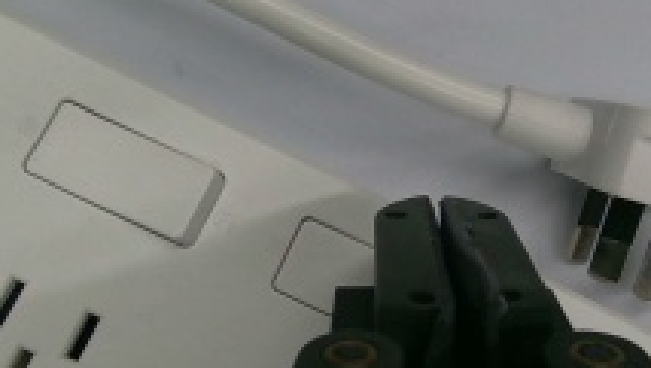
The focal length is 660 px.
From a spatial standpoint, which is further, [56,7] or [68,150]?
[56,7]

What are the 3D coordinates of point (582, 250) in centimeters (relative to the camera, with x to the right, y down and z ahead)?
(5.5, 1.4, 13.6)

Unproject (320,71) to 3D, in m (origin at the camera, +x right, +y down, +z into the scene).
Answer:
(-0.001, -0.024, 0.146)

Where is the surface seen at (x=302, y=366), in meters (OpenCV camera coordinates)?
(-0.002, 0.019, 0.068)

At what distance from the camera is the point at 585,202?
0.136 metres

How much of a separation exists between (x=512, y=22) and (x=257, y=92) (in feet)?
0.200

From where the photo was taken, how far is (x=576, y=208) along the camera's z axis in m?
0.142

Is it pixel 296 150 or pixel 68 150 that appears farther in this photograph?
pixel 296 150

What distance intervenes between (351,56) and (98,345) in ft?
0.220

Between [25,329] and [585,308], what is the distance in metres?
0.089

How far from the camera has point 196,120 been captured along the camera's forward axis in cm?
11.6

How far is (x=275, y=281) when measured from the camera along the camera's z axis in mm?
110

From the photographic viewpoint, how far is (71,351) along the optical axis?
0.344 feet

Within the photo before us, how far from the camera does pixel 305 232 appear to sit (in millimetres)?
112

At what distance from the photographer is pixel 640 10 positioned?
157 millimetres

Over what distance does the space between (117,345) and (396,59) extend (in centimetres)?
7.0

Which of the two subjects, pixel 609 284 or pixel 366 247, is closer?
pixel 366 247

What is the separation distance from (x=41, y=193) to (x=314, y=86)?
60 mm

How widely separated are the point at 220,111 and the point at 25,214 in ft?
0.150

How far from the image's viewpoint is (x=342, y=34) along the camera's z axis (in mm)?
126

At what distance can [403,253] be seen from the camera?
8.6cm
